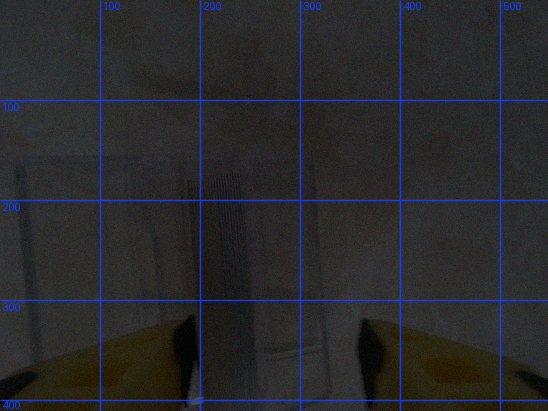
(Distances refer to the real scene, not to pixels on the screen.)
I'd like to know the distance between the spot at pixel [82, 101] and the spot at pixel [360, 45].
About 154 millimeters

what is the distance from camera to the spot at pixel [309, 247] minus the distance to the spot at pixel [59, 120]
About 34 millimeters

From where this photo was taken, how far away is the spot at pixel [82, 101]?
About 157 millimeters

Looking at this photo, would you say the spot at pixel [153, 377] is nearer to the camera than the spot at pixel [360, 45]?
Yes

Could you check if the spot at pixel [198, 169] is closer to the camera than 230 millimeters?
Yes

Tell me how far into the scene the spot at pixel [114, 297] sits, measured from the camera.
About 159 millimeters

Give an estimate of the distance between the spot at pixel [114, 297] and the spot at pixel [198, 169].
About 74 millimeters

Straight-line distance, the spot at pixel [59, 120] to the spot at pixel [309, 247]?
About 138 millimeters

